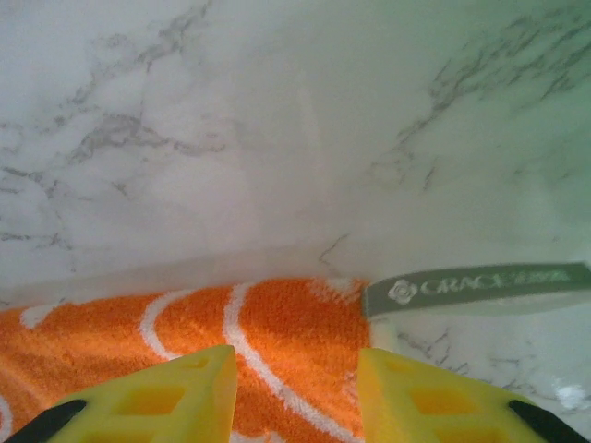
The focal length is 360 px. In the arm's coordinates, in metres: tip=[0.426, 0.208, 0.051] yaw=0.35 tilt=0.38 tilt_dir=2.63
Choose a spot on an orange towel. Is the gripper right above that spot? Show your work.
Orange towel: pixel (296, 332)
Going straight down, the gripper lands at: (311, 337)
Offset right in the picture: about -0.005 m
Offset up in the picture: about 0.001 m
Picture right, in the arm's axes = (cos(yaw), sin(yaw)) = (cos(0.35), sin(0.35)) = (0.939, 0.343)
Picture up, in the arm's axes = (-sin(yaw), cos(yaw)) = (-0.343, 0.939)
Move = offset right * picture right + offset up * picture up = -0.005 * (0.939, 0.343) + 0.001 * (-0.343, 0.939) = (-0.005, -0.001) m
Goal = tip + move = (0.426, 0.208) + (-0.005, -0.001) = (0.421, 0.207) m
Length of the move = sqrt((-0.005)^2 + (-0.001)^2) = 0.005 m
Lined up (within 0.02 m)? 0.005 < 0.02, so yes
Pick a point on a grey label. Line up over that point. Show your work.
Grey label: pixel (384, 294)
Going straight down, the gripper lands at: (311, 337)
Offset right in the picture: about 0.021 m
Offset up in the picture: about 0.013 m
Picture right, in the arm's axes = (cos(yaw), sin(yaw)) = (cos(0.35), sin(0.35)) = (0.939, 0.343)
Picture up, in the arm's axes = (-sin(yaw), cos(yaw)) = (-0.343, 0.939)
Move = offset right * picture right + offset up * picture up = 0.021 * (0.939, 0.343) + 0.013 * (-0.343, 0.939) = (0.015, 0.019) m
Goal = tip + move = (0.426, 0.208) + (0.015, 0.019) = (0.441, 0.227) m
Length of the move = sqrt(0.015^2 + 0.019^2) = 0.024 m
Lined up already (within 0.02 m)? 0.024 >= 0.02, so no
